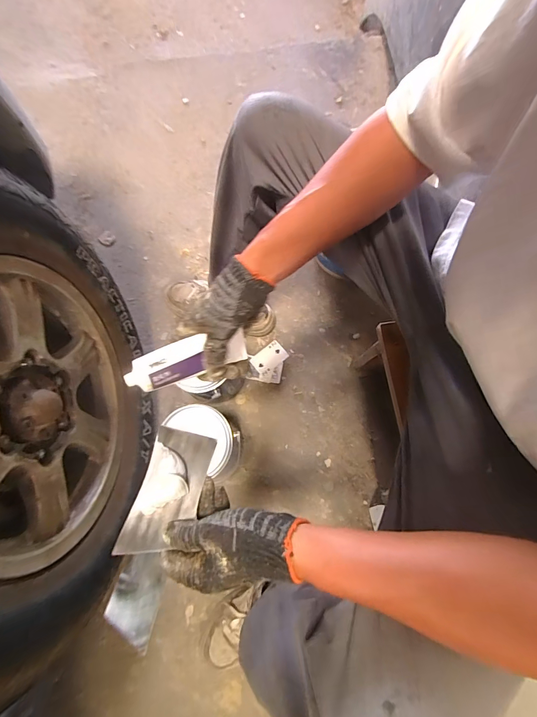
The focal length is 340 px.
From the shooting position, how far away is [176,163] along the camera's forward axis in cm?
105.7

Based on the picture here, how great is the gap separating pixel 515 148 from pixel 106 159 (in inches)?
45.68

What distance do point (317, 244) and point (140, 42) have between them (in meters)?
1.579

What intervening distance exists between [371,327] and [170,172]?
78.3cm

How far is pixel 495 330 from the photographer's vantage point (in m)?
0.285

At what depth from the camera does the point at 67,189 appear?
103.4cm

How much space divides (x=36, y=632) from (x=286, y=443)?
0.508 meters

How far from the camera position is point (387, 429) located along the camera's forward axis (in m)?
0.746

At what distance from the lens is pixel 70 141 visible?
1078mm

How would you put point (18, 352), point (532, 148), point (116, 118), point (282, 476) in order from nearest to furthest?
point (532, 148) → point (18, 352) → point (282, 476) → point (116, 118)

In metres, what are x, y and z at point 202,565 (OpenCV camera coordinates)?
(-0.059, 0.184, 0.299)

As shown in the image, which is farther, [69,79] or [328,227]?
[69,79]

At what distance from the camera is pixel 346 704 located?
256mm

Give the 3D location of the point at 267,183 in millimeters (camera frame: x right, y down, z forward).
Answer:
(-2, -237, 456)

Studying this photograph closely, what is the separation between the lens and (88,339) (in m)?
0.632

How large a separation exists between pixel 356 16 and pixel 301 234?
5.122 ft

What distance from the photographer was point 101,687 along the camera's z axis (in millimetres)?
636

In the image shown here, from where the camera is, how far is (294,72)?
3.617ft

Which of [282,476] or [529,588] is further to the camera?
[282,476]

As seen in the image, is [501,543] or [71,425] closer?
[501,543]

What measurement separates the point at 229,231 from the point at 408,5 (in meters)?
0.797

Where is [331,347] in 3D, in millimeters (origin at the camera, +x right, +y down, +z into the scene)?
(156, -27, 831)

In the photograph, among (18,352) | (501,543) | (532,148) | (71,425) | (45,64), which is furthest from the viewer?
(45,64)
